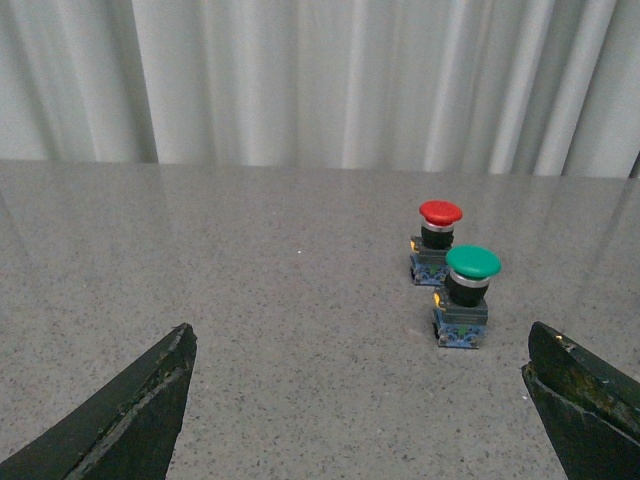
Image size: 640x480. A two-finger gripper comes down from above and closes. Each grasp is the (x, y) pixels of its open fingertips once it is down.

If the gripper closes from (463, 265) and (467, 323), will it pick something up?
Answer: Yes

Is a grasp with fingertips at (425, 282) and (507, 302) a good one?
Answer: Yes

